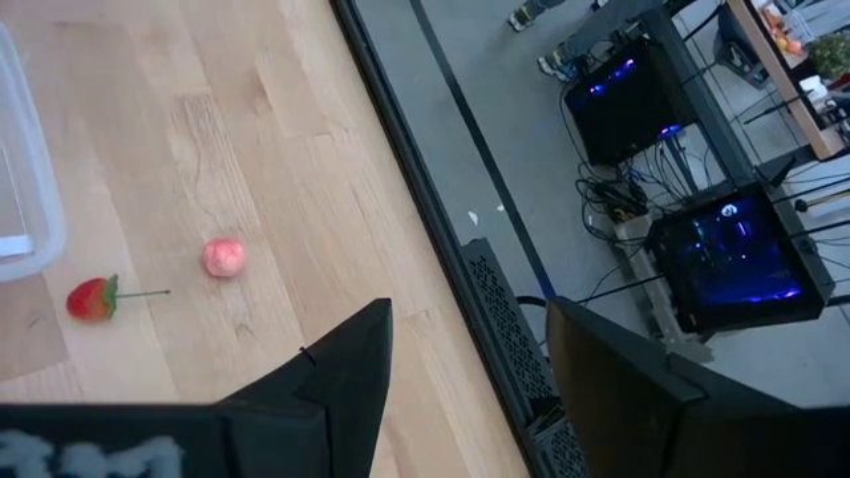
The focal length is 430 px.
> how much to nudge the hand left or right for the small pink fruit seen at (x=222, y=256)
Answer in centimeters. Format: JSON Use signs: + is left.
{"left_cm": 15.7}
> Along the gripper's pointing direction, would the container seen at (x=33, y=234) lie beyond a 6 cm advance? Format: JSON
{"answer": true}
> Exercise: find the lateral displacement from the fingertips to the container seen at (x=33, y=234). Answer in centimeters. Format: JSON Count left as positive.
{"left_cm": 22.8}
> i need the depth for the small pink fruit seen at (x=222, y=256)
Answer in centimeters. Format: JSON
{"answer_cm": 31.0}
